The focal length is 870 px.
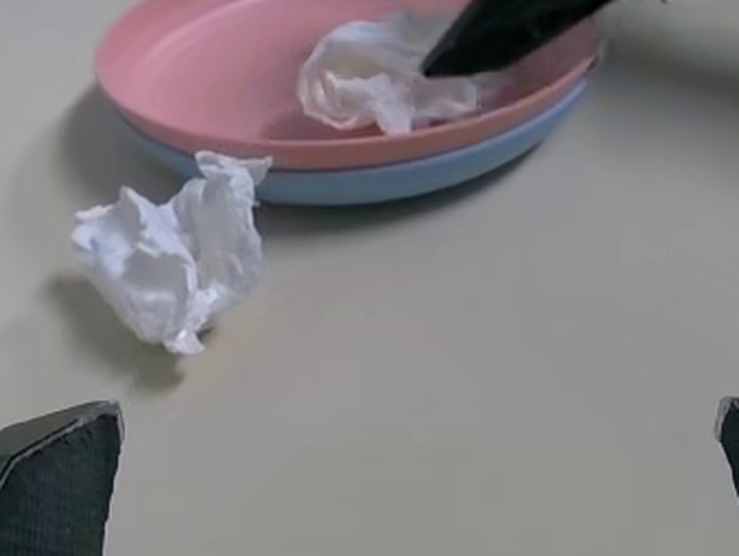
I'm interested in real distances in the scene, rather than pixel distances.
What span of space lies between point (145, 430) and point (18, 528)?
161 millimetres

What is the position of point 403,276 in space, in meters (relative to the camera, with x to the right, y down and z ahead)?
(0.011, 0.000, 0.268)

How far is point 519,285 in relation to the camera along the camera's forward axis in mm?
261

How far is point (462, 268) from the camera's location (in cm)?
26.9

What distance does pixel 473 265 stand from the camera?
0.884 ft

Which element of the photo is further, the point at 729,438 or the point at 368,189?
the point at 368,189

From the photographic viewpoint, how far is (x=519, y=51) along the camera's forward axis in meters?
0.303

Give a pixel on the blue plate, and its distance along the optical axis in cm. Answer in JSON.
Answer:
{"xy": [364, 180], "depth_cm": 28.4}

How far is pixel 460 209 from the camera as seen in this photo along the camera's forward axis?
0.292m

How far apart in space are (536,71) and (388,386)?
156 mm

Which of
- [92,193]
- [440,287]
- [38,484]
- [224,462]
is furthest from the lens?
[92,193]

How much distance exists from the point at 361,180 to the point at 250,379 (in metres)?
0.081

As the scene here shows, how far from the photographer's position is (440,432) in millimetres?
218

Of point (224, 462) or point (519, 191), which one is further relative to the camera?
point (519, 191)

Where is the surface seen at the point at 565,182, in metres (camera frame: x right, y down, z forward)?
(0.067, -0.032, 0.299)

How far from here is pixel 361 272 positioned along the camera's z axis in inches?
10.68

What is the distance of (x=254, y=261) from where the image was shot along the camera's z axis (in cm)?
25.6

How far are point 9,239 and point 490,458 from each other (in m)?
0.194
